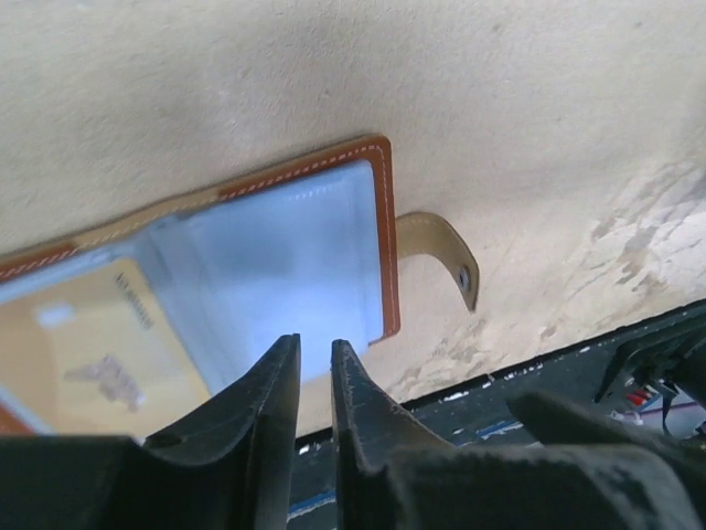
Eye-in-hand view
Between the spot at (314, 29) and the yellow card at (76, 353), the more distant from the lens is the yellow card at (76, 353).
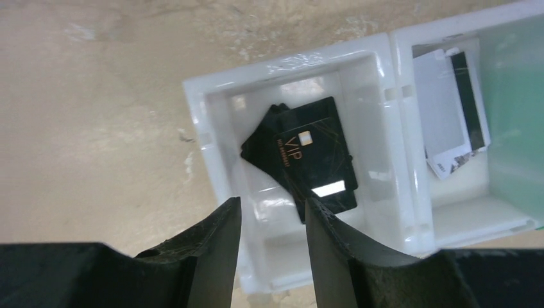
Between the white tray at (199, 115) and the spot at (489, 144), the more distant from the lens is the spot at (489, 144).
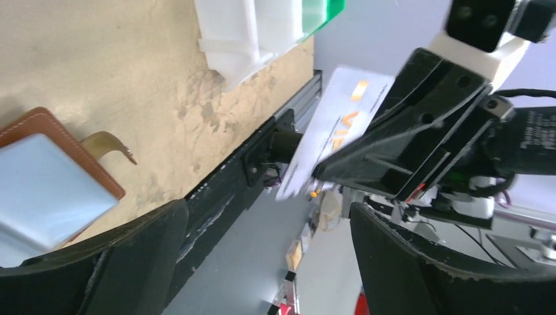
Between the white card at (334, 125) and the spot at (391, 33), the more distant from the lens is the spot at (391, 33).
